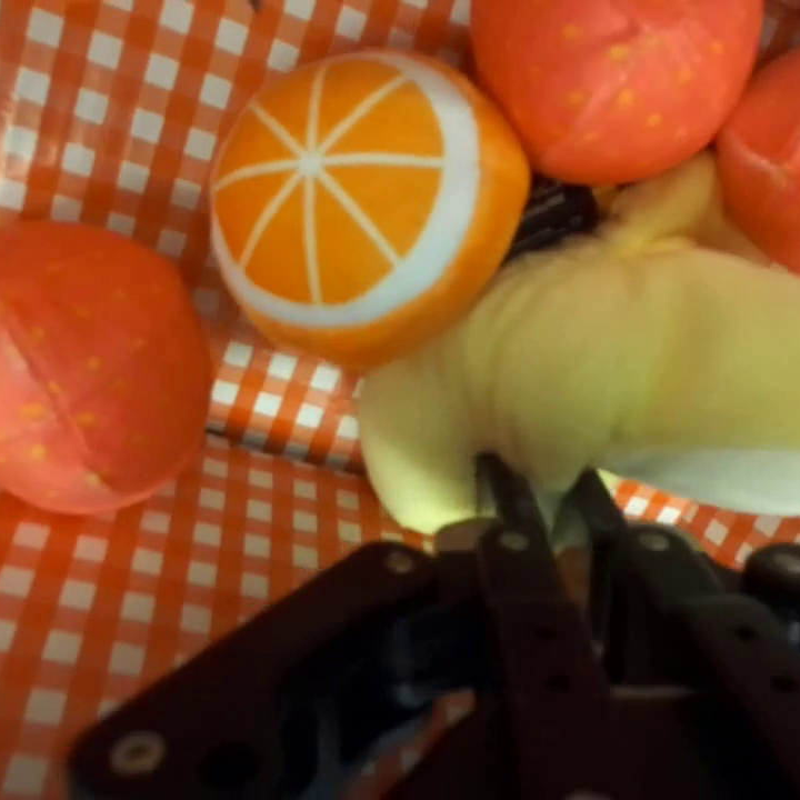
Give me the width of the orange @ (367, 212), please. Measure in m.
0.056m.

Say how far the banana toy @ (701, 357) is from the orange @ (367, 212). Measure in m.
0.065m.

